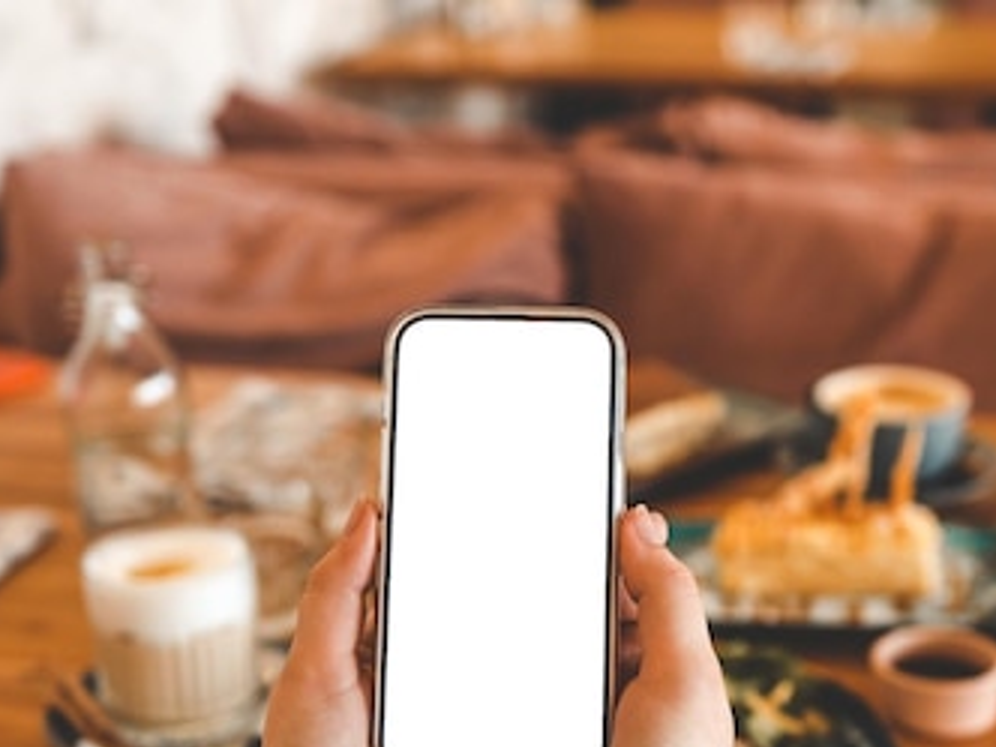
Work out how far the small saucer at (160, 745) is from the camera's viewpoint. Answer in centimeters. Approximately 151.0 cm
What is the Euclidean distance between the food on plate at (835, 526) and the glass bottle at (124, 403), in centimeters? Approximately 53.5 cm
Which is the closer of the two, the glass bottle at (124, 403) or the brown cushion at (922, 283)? The glass bottle
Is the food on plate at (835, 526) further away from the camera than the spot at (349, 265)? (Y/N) N
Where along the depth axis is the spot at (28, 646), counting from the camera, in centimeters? Approximately 166.7 cm
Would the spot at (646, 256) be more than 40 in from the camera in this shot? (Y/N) Y
